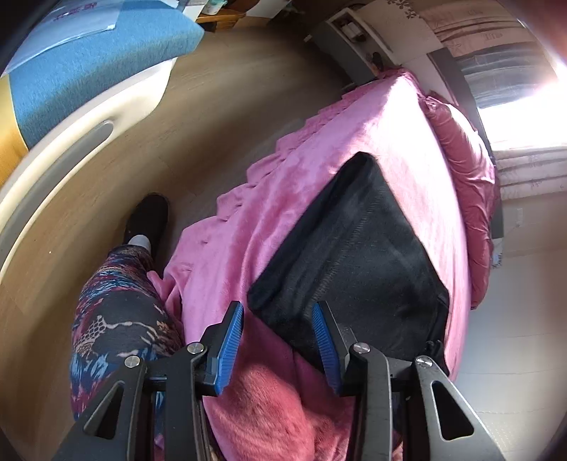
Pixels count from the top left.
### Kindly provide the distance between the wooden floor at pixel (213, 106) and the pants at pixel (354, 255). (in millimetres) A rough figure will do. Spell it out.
six hundred ninety-six millimetres

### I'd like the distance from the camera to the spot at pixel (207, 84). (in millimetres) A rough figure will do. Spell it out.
five hundred eighty-one millimetres

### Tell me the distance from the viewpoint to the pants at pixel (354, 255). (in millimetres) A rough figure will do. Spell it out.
one hundred sixty-two millimetres

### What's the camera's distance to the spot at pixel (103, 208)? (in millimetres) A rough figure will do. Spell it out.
four hundred six millimetres

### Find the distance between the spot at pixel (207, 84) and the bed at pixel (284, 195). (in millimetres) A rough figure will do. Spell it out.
seven hundred five millimetres

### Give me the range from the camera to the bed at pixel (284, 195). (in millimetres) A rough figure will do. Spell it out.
one hundred eighty-nine millimetres

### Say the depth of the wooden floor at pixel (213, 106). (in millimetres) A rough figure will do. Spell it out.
five hundred ninety-four millimetres

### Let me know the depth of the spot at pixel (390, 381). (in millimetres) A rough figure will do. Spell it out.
sixty-five millimetres

